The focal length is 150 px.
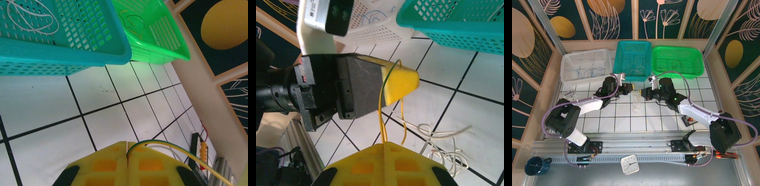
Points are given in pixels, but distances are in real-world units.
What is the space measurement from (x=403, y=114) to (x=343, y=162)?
0.814 ft

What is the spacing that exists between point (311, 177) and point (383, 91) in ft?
1.33

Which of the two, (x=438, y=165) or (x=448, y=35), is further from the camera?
(x=448, y=35)

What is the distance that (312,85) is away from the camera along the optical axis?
12.3cm

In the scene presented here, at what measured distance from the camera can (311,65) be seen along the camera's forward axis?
119 millimetres

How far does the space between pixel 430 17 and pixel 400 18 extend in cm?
7.4

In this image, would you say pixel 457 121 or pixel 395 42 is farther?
pixel 395 42

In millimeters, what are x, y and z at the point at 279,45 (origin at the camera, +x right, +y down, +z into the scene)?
(-377, -184, 568)

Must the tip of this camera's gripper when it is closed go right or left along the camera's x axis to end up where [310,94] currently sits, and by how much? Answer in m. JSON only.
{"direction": "left", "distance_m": 0.058}

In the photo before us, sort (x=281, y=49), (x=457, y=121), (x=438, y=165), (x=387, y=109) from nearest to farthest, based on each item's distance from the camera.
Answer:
(x=438, y=165)
(x=457, y=121)
(x=387, y=109)
(x=281, y=49)

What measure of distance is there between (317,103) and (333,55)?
1.90 inches

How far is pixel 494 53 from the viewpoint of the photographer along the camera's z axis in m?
0.23

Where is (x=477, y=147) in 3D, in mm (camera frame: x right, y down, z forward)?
(133, 73, 207)

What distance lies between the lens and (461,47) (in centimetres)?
26.6

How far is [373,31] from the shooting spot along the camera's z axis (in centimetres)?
37.0

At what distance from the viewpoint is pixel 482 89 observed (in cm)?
23.3

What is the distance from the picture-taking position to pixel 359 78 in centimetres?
13.4

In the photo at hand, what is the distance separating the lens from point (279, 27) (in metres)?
0.55

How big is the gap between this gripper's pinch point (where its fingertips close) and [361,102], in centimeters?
5.8

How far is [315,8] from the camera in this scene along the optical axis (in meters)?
0.13

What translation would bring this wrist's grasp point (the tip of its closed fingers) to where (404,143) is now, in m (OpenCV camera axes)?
(0.043, 0.054, 0.186)

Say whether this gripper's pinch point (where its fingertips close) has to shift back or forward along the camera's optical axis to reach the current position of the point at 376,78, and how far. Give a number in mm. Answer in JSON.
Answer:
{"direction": "forward", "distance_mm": 37}

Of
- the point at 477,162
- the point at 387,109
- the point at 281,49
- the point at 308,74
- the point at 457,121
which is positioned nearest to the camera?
the point at 308,74

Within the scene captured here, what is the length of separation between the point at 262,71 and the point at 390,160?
0.529 feet

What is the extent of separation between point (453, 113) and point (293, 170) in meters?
0.42

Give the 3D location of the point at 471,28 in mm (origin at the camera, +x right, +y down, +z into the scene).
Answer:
(102, -74, 169)

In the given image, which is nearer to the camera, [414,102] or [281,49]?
[414,102]
